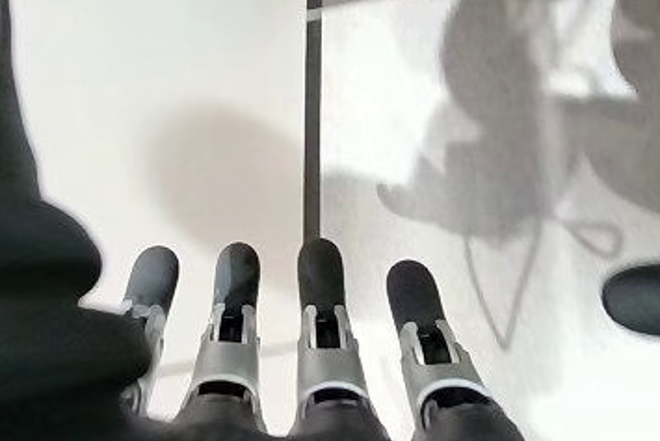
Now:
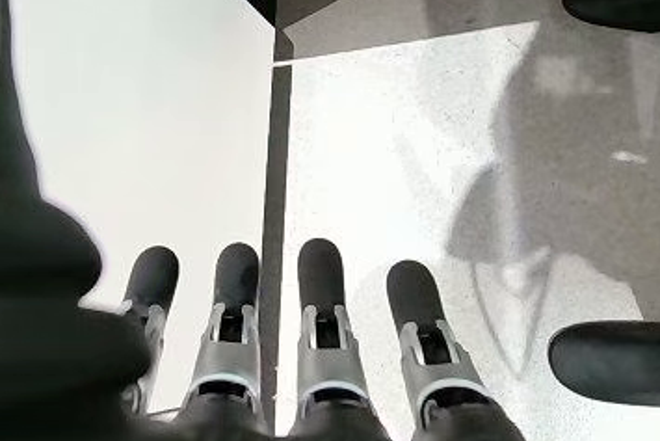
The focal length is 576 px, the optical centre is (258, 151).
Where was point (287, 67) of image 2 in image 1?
[317, 21]
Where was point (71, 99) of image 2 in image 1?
[117, 39]
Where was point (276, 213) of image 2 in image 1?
[309, 167]
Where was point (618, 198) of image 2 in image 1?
out of view
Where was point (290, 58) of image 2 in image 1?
[318, 9]
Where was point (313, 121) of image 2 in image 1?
[344, 73]
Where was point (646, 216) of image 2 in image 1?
out of view
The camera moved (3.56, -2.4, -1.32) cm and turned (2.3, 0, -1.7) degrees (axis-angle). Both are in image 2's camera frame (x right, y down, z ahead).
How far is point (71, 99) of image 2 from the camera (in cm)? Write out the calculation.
Same point in image 1: (117, 39)
Lens distortion: small
Corrected for the turn = (117, 39) rotated by (-2.3, 0, 1.7) degrees = (121, 59)
Shift in x = 121 − 71 = 50 px
Pixels from centre = 121 − 258 = -137 px
Depth = (focal length × move right − pixels from centre × move ahead) ÷ shift = (576 × 3.56 − (-137) × (-1.32)) ÷ 50 = (2050.56 − 180.84) ÷ 50 = 1869.72 ÷ 50 = 37.4 cm
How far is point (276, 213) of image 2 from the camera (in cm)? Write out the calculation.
Same point in image 1: (309, 167)
Lens distortion: small
Corrected for the turn = (309, 167) rotated by (-2.3, 0, 1.7) degrees = (308, 192)
Shift in x = 308 − 276 = 32 px
Pixels from centre = 308 − 258 = 50 px
Depth = (focal length × move right − pixels from centre × move ahead) ÷ shift = (576 × 3.56 − 50 × (-1.32)) ÷ 32 = (2050.56 − (-66)) ÷ 32 = 2116.56 ÷ 32 = 66.1 cm
